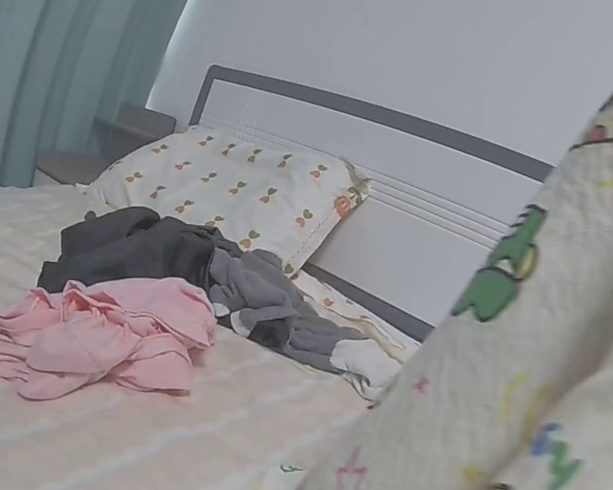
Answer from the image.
nearer the camera? the point at (x=167, y=286) or the point at (x=204, y=148)
(A) the point at (x=167, y=286)
(B) the point at (x=204, y=148)
Answer: A
From the point at (x=542, y=112), how far is the point at (x=503, y=224)?
(A) 37cm
(B) 27cm
Answer: B
Which one's further back, the point at (x=503, y=224) or the point at (x=153, y=399)?
(A) the point at (x=503, y=224)
(B) the point at (x=153, y=399)
Answer: A
How far does the camera sit from the point at (x=542, y=112)?
(A) 24cm
(B) 138cm
(C) 43cm
(D) 77cm
Answer: D
How far is the point at (x=153, y=399) from the point at (x=167, y=286)?
(A) 15cm
(B) 6cm
(C) 24cm
(D) 9cm
Answer: A
Please compute the straight-line distance between the point at (x=596, y=76) and the point at (x=204, y=148).
(A) 147cm
(B) 322cm
(C) 218cm
(D) 99cm
Answer: D
Depth to the point at (x=390, y=222), please.
(A) 193cm
(B) 95cm
Answer: B
Please tell me the depth of the point at (x=596, y=76) as seen from the camera.
(A) 71cm
(B) 28cm
(C) 45cm
Answer: A
